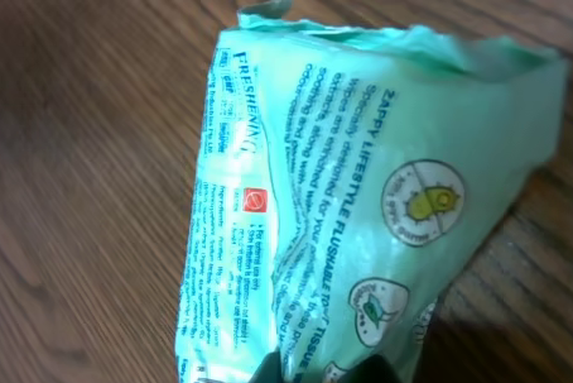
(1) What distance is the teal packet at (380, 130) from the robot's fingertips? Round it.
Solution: About 6 centimeters from the teal packet at (380, 130).
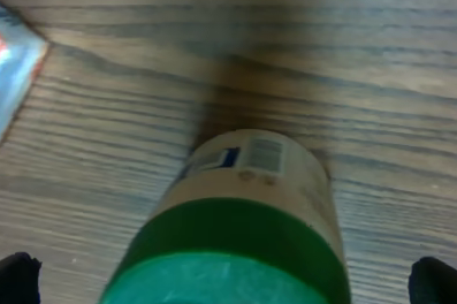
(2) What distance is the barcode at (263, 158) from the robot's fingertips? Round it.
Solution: About 4 centimeters from the barcode at (263, 158).
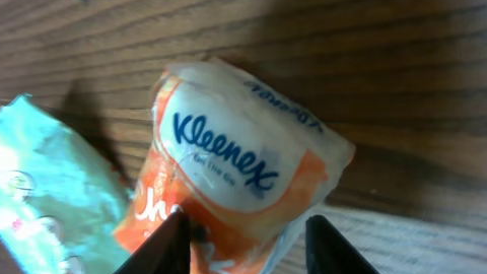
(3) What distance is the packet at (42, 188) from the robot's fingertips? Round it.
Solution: About 8 centimeters from the packet at (42, 188).
